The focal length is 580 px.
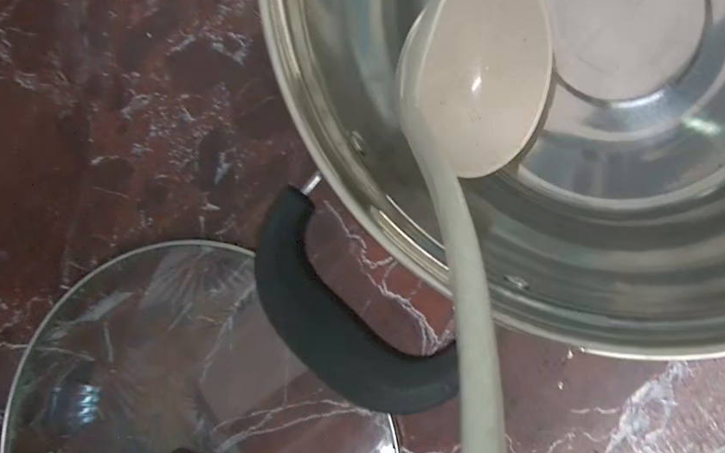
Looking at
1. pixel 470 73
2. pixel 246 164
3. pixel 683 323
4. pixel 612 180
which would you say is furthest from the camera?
pixel 246 164

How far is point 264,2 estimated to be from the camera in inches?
7.90

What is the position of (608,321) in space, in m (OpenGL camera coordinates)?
(0.078, -0.028, -0.177)

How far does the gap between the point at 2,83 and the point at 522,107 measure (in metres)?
0.326

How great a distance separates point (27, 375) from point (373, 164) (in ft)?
0.961

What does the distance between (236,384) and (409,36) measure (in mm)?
215

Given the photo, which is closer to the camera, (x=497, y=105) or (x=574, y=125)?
(x=497, y=105)

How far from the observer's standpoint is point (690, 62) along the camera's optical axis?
0.255 m

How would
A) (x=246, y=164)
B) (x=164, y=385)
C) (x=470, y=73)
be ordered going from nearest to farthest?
(x=470, y=73) < (x=246, y=164) < (x=164, y=385)

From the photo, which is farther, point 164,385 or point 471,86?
point 164,385

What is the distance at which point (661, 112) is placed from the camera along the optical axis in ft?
0.859

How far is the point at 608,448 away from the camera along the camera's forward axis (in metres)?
0.285

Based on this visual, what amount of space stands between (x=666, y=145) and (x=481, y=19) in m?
0.112

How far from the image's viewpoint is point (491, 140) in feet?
0.847

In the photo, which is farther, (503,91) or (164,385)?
(164,385)

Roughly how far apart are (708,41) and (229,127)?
0.261 m

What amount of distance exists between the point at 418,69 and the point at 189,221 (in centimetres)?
18.9

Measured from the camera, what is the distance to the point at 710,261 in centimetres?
19.9

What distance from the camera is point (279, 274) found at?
20.1 centimetres

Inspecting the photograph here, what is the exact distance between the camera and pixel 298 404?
0.342 metres

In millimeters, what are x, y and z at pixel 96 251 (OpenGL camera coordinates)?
(-150, -10, -386)

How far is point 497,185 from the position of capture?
27.9cm

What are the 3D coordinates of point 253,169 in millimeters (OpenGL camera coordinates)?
(-57, 32, -345)
